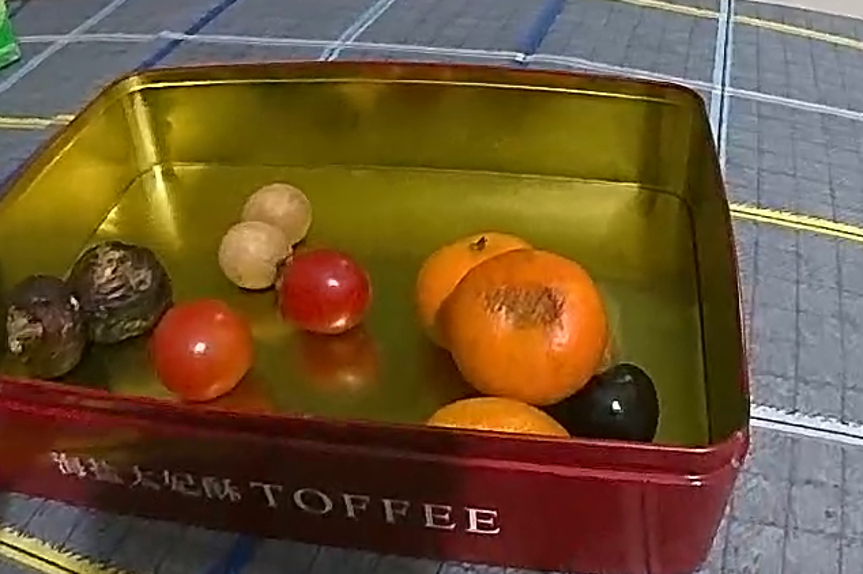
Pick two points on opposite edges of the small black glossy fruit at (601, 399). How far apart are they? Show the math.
True size ≈ 2.5 cm
Endpoints: (569, 397), (658, 404)
Apparent size = sqrt((658 - 569)^2 + (404 - 397)^2) = 89 px
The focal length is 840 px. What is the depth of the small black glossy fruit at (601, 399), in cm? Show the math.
Distance from the camera = focal length * true size / apparent size = 840 * 2.5 / 89 = 23.6 cm
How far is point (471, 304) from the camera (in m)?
0.215
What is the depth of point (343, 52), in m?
0.427
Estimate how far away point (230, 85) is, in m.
0.314
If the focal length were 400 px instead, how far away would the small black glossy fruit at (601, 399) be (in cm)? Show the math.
Distance from the camera = focal length * true size / apparent size = 400 * 2.5 / 89 = 11.2 cm
